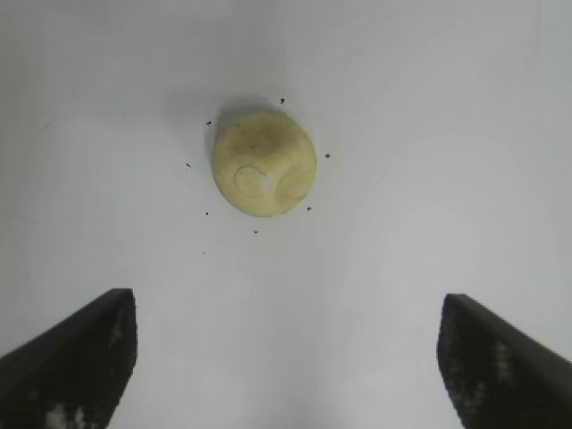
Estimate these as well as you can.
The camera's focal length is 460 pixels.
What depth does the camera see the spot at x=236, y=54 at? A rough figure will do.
11 inches

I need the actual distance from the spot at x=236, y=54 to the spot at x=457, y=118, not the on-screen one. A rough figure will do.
6 inches

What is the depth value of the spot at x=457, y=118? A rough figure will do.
11 inches

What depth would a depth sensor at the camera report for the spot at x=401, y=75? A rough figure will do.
11 inches

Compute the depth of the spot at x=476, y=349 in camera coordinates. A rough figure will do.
4 inches

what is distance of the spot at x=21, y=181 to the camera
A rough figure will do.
12 inches

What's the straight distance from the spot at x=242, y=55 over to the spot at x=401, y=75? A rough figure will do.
4 inches

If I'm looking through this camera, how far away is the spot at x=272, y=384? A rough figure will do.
13 inches

